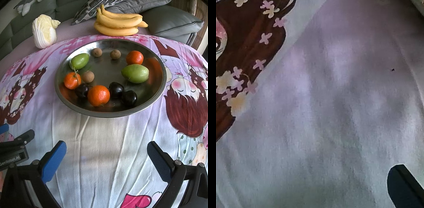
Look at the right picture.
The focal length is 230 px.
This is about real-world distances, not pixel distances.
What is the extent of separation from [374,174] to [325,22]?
0.390ft

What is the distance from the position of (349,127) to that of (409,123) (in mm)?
41

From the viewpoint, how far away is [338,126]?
148 mm

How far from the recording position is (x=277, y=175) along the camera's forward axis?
0.457 ft

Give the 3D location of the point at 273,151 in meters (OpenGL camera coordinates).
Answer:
(-0.030, -0.031, -0.145)

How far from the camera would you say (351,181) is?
136 millimetres

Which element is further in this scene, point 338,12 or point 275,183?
point 338,12

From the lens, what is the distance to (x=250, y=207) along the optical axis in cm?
13.2

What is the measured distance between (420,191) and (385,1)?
15.5cm

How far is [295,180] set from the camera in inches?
5.43

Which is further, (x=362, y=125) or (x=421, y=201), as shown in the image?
(x=362, y=125)

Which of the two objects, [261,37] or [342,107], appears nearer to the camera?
[342,107]

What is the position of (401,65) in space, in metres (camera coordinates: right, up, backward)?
(0.060, 0.028, -0.158)

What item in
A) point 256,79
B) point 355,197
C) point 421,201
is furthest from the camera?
point 256,79

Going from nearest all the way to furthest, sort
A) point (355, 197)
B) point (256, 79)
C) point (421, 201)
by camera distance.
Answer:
point (421, 201) < point (355, 197) < point (256, 79)

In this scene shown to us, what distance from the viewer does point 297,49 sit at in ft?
0.548

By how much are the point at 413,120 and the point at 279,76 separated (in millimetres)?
99

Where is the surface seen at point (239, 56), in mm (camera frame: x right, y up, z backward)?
(-63, 38, -168)

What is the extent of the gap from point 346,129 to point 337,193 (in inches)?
1.62

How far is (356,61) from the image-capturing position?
16.1 centimetres

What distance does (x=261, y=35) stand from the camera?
172mm

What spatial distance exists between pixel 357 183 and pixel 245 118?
0.088 metres

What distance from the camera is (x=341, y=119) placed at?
149 millimetres
